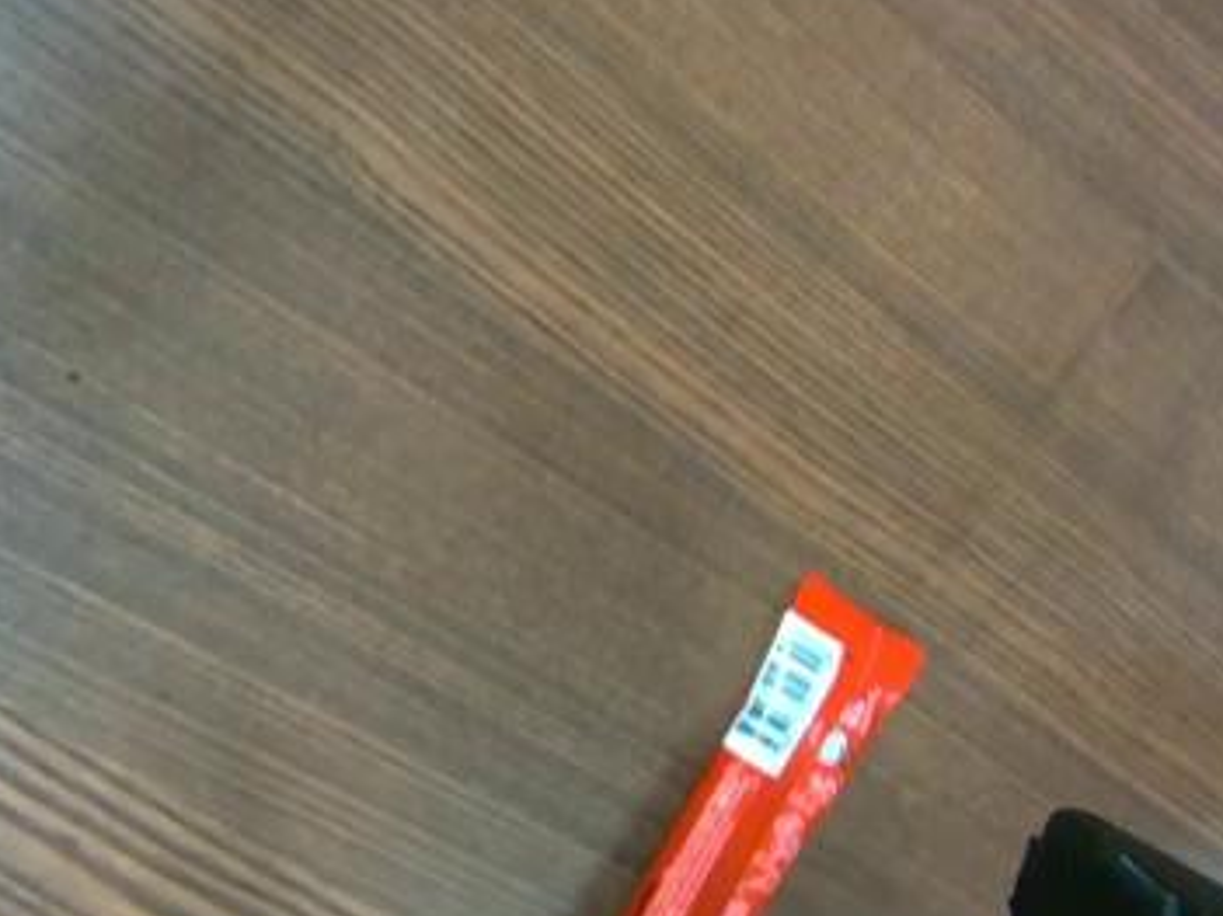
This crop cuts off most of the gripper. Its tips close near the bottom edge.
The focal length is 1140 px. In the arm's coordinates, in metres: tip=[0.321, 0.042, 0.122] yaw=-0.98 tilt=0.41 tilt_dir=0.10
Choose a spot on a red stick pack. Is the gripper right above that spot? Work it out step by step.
Red stick pack: at (837, 666)
Going straight down, the gripper lands at: (325, 578)
Gap right in the picture ≈ 0.113 m
Gap up in the picture ≈ -0.022 m
Picture right, in the arm's axes = (cos(yaw), sin(yaw)) = (cos(-0.98), sin(-0.98)) = (0.557, -0.830)
Picture up, in the arm's axes = (-sin(yaw), cos(yaw)) = (0.830, 0.557)
Move = gap right × picture right + gap up × picture up = 0.113 × (0.557, -0.830) + (-0.022) × (0.830, 0.557) = (0.045, -0.106) m
Target = tip + move = (0.321, 0.042) + (0.045, -0.106) = (0.366, -0.064) m
Length of the move = √(0.045² + (-0.106)²) = 0.115 m
Lined up (within 0.02 m)? 0.115 ≥ 0.02, so no
